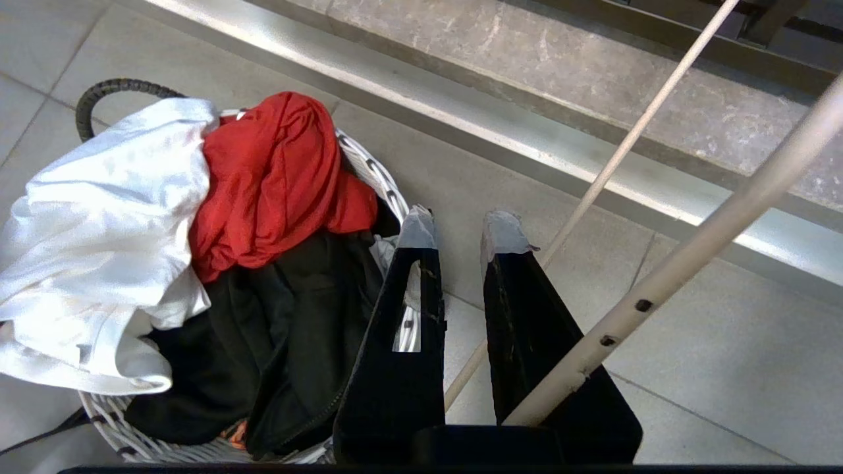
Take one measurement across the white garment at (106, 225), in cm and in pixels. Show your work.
True size ≈ 23.7 cm
Edge pixels: (98, 392), (111, 127)
Apparent size = √((111 - 98)² + (392 - 127)²) = 265 px
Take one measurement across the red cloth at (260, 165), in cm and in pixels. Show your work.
True size ≈ 12.6 cm
Edge pixels: (243, 116), (290, 248)
Apparent size = √((290 - 243)² + (248 - 116)²) = 140 px
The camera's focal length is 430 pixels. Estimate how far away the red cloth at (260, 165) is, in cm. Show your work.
Depth = focal length × true size / apparent size = 430 × 12.6 / 140 = 38.7 cm
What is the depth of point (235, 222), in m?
0.371
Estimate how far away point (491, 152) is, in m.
0.705
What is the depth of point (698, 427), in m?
0.629
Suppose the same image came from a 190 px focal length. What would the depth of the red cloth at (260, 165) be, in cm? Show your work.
Depth = focal length × true size / apparent size = 190 × 12.6 / 140 = 17.1 cm
